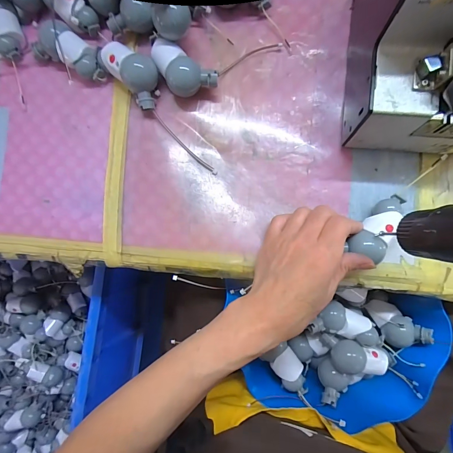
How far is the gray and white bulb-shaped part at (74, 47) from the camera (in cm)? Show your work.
Endpoints: (32, 44), (107, 75)
Actual size: about 8.8 cm
Apparent size = sqrt((107 - 32)^2 + (75 - 44)^2) = 81 px
Focal length: about 290 px
Distance from the camera = focal length * actual size / apparent size = 290 * 8.8 / 81 = 31.5 cm
